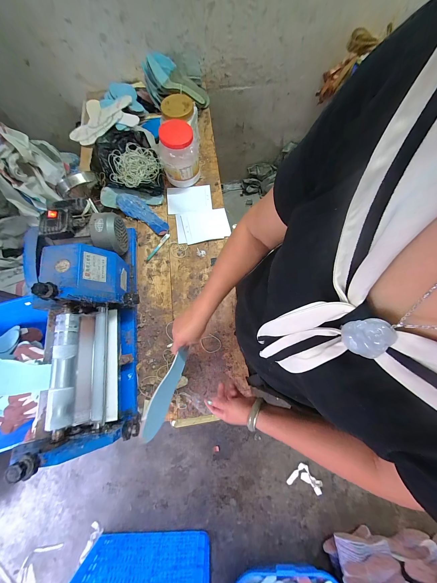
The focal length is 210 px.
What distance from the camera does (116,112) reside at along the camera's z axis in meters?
0.899

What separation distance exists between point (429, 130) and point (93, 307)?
0.706 metres

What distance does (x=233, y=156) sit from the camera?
4.763 feet

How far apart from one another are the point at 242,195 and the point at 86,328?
1.530m

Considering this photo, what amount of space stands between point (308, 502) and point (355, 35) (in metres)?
2.126

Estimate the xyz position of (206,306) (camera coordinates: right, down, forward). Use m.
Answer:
(-0.026, 0.034, 0.467)

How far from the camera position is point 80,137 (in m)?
0.938

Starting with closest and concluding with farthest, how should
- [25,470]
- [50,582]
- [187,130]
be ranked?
[25,470] → [187,130] → [50,582]

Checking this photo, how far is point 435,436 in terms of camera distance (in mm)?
143

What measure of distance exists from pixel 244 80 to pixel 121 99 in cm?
63.3

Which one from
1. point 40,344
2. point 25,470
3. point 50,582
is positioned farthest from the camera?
point 50,582

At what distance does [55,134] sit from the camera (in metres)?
1.192

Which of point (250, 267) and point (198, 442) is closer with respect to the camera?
point (250, 267)

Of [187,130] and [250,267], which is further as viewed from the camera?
[187,130]

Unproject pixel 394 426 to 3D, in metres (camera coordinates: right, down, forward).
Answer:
(0.134, 0.103, 0.159)

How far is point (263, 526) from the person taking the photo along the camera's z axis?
1089mm

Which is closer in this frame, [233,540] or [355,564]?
[355,564]

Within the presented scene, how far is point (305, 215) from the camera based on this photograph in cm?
21.1

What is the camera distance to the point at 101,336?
60.1 centimetres

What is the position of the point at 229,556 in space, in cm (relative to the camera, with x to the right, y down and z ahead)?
(5.5, 133.9, 105.5)

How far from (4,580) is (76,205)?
6.141ft

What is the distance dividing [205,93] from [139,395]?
1.339 meters

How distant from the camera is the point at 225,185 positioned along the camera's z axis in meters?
1.657
